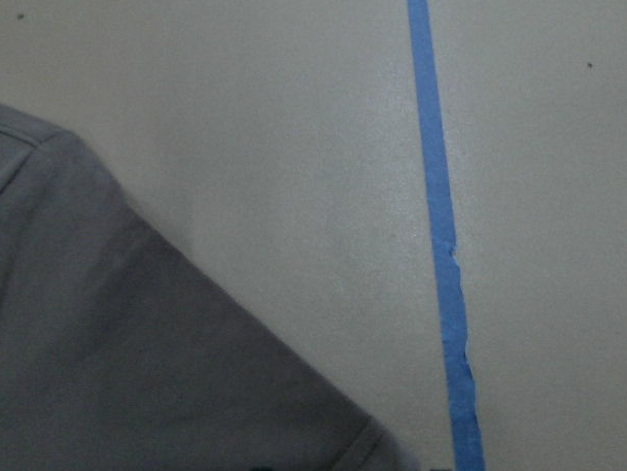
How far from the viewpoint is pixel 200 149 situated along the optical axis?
0.727ft

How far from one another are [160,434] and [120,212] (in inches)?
3.78

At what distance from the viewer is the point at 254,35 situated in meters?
0.24

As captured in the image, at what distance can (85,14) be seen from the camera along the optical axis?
10.22 inches

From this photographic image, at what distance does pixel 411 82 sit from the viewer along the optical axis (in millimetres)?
227

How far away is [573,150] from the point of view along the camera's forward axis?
0.21 meters

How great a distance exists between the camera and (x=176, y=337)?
189 mm

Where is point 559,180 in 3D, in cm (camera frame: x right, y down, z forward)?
(10.5, -2.3, 20.3)

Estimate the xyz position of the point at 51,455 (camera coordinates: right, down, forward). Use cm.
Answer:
(-9.8, 8.2, 17.6)

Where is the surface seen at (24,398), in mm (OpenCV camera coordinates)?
(-113, 64, 185)

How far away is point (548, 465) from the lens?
0.536ft

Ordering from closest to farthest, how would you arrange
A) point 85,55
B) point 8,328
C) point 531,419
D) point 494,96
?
point 531,419 < point 8,328 < point 494,96 < point 85,55

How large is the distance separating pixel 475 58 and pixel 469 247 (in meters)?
0.10

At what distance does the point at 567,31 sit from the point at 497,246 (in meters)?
0.12

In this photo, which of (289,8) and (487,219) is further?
(289,8)

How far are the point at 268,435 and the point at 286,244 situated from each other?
2.93 inches

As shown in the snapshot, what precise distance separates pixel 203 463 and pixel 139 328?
2.28 inches

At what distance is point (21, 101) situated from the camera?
24.1cm

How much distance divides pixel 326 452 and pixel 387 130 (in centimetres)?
13.8

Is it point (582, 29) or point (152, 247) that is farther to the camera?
point (582, 29)

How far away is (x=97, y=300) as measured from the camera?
0.20 metres

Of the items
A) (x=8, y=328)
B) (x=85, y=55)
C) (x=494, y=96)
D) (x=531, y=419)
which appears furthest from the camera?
(x=85, y=55)
